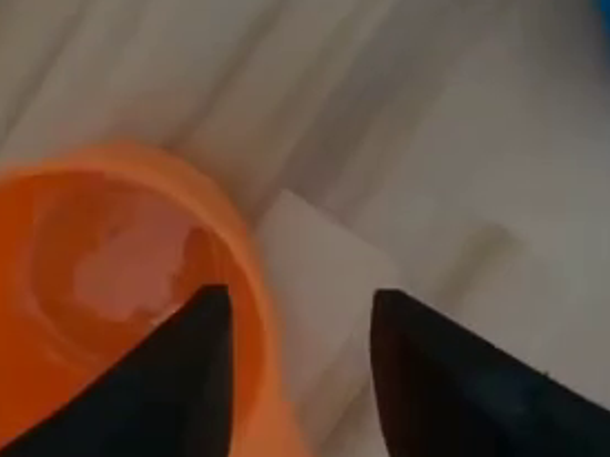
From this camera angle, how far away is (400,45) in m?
0.195

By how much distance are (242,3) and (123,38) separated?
0.034 meters

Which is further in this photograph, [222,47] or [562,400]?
[222,47]

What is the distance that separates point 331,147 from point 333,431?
0.089m

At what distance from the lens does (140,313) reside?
20.8cm

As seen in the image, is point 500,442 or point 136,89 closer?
point 500,442

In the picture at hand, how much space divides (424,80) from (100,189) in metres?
0.094

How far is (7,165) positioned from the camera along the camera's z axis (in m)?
0.196

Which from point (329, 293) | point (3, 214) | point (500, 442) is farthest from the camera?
point (329, 293)

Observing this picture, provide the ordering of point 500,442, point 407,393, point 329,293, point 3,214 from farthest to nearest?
point 329,293, point 3,214, point 407,393, point 500,442

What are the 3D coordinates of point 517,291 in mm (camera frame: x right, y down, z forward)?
(62, 18, 218)

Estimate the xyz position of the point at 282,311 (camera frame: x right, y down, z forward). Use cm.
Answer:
(-0.7, 2.4, 21.4)

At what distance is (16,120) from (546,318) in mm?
164

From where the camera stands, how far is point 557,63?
0.656 ft

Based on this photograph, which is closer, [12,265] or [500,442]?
[500,442]

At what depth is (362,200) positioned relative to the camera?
8.12 inches

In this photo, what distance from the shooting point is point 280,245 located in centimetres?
20.8

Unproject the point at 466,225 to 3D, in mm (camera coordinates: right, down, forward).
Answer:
(46, -1, 211)

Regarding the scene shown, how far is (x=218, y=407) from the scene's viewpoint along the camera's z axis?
0.083 m

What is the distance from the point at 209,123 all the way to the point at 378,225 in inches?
2.21

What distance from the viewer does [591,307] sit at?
221mm

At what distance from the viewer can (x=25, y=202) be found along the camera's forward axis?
18.9 centimetres

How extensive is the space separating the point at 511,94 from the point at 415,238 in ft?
0.157
